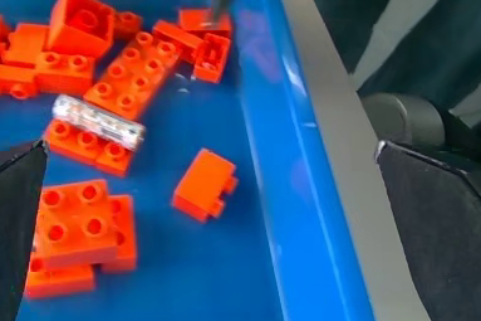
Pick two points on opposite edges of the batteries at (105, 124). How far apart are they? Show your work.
Physical size ≈ 4.6 cm
Opposite edges: (54, 103), (142, 140)
Size in pixels = sqrt((142 - 54)^2 + (140 - 103)^2) = 95 px
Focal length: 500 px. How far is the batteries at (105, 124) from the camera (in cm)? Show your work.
Distance = focal length * physical size / size in pixels = 500 * 4.6 / 95 = 24.2 cm
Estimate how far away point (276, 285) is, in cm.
22.4
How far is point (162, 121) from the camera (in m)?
0.268
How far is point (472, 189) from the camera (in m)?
0.072
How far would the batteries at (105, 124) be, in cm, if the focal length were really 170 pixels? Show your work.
Distance = focal length * physical size / size in pixels = 170 * 4.6 / 95 = 8.2 cm
